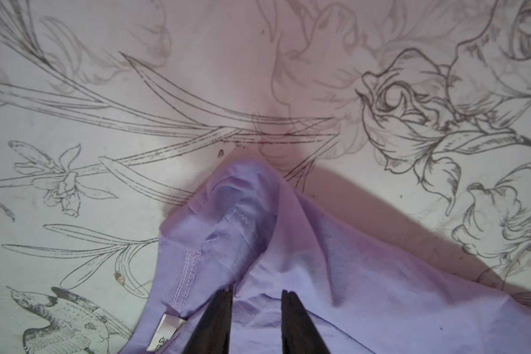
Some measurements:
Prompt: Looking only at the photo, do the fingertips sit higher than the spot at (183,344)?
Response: Yes.

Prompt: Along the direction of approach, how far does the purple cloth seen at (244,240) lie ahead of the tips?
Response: 3.3 cm.

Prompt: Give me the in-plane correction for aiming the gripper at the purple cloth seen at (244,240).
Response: Left 0.7 cm, up 0.3 cm.

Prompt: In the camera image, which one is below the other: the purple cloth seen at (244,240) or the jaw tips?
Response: The jaw tips.

